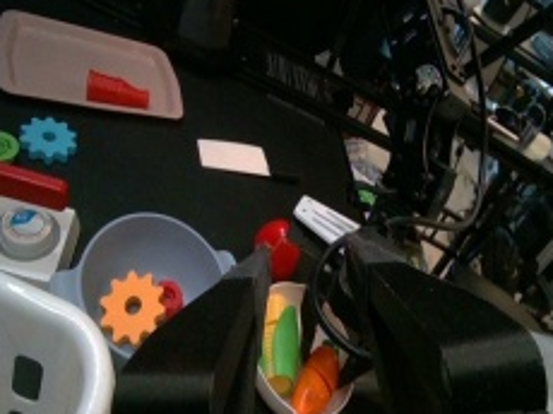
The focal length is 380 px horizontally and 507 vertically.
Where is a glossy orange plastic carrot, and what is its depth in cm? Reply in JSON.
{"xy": [318, 379], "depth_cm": 35.3}
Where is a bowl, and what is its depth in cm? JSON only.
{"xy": [292, 292], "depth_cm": 40.0}
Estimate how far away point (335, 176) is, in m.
0.668
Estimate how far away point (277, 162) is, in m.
0.605
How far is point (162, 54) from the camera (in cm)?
61.8
